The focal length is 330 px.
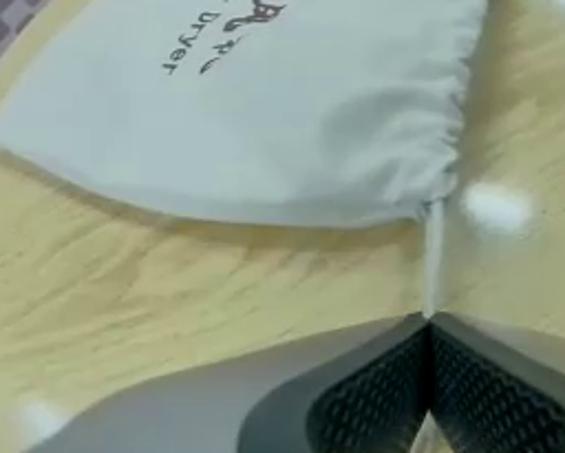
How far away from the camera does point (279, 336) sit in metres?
0.13

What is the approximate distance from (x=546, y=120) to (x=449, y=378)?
12.6 cm

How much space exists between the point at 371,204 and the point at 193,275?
0.253 ft

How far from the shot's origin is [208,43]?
18.0 centimetres

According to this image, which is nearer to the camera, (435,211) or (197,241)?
(435,211)

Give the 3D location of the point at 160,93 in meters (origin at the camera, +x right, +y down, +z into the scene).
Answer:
(-0.067, -0.065, 0.175)

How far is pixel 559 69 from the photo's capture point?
0.12 metres

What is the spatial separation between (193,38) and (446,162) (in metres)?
0.16

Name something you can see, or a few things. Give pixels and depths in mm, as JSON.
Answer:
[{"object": "bag", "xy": [243, 60], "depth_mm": 167}, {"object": "thin white drawstring", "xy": [435, 253], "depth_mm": 119}]

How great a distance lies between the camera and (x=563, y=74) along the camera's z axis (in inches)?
4.81

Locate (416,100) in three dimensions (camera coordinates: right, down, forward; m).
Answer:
(0.057, -0.056, 0.134)

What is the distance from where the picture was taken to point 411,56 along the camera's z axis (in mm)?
142

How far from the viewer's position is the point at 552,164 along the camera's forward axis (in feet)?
0.37

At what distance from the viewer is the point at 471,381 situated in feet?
0.26

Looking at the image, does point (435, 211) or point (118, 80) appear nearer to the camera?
point (435, 211)

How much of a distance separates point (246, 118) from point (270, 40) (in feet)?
0.17

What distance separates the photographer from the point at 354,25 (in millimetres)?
158

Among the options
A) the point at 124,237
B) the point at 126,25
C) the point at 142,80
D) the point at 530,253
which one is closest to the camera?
the point at 530,253
